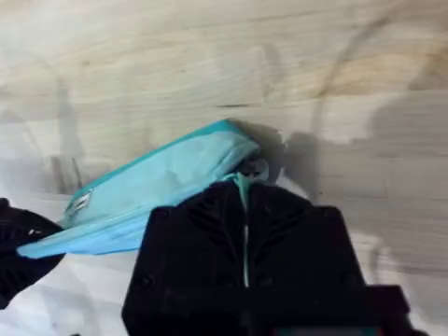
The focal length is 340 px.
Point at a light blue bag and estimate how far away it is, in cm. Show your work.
Pixel: (157, 181)
Edges: (65, 252), (229, 123)
Span in pixels = sqrt((229 - 65)^2 + (252 - 123)^2) = 209 px
True span ≈ 16.9 cm
Distance from the camera = focal length * true span / span in pixels = 340 * 16.9 / 209 = 27.5 cm
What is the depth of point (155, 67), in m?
0.320
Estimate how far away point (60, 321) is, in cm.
48.0
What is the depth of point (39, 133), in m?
0.412
